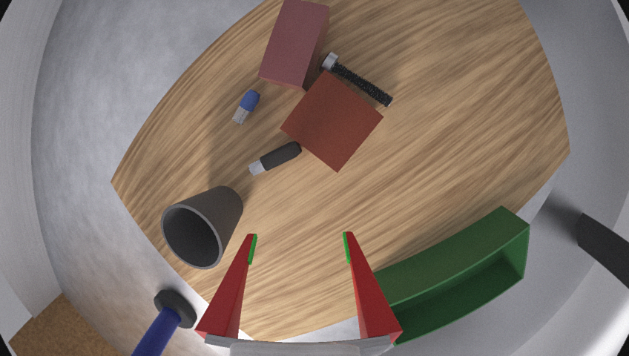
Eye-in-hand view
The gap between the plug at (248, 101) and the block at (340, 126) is 38 mm.
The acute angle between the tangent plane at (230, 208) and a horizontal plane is 83°.
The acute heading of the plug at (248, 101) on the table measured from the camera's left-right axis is 56°.
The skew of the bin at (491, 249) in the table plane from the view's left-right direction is 27°.
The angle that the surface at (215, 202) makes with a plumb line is 7°.
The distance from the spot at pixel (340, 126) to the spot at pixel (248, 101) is 92 mm.
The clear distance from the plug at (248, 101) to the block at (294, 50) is 15 mm.
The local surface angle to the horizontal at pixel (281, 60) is 0°.
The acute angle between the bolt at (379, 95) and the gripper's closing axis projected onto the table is 33°.
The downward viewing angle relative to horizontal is 73°.
